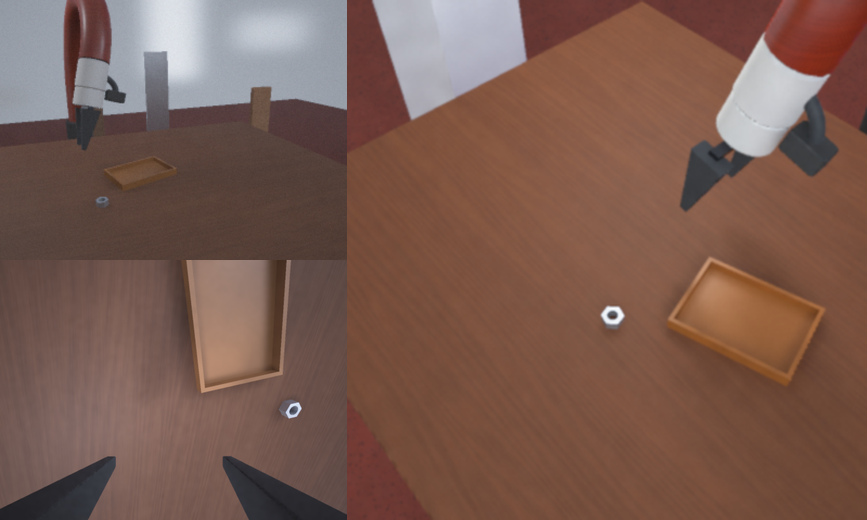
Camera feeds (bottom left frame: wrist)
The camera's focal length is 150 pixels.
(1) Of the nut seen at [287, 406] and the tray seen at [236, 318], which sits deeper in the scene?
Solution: the nut
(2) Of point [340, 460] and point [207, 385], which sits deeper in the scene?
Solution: point [340, 460]
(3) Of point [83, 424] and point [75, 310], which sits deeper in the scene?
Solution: point [83, 424]
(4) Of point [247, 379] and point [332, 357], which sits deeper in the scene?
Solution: point [332, 357]
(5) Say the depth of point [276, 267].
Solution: 13.4 cm
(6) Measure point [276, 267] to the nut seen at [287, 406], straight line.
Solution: 14.5 cm
